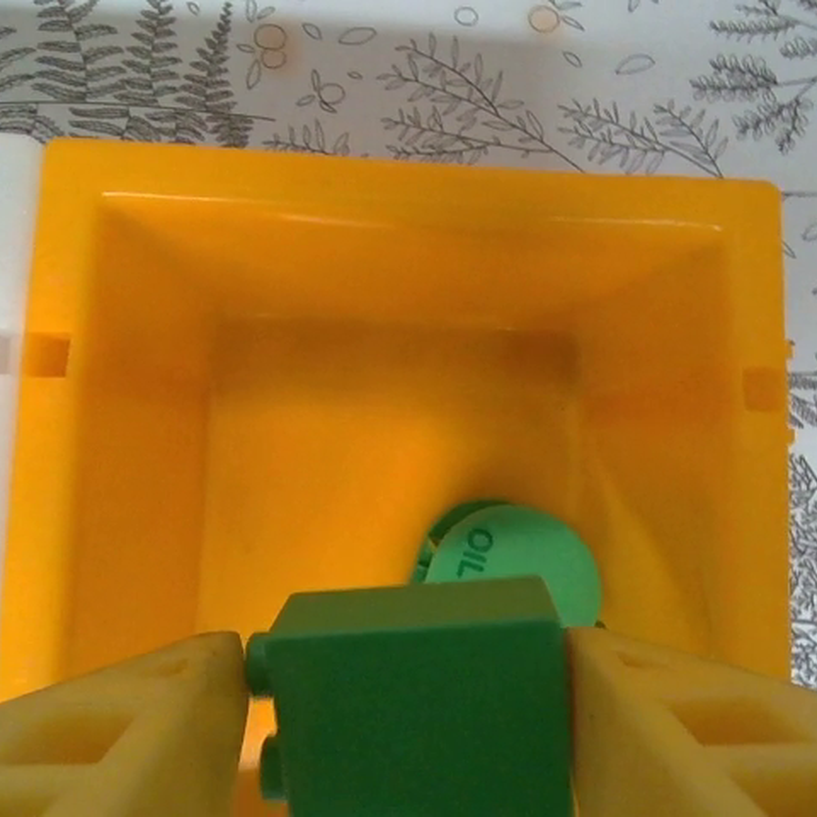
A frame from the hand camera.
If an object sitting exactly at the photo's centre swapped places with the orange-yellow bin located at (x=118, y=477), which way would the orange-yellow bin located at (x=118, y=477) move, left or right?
Right
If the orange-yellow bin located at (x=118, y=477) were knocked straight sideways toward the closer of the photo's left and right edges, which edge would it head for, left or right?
Left
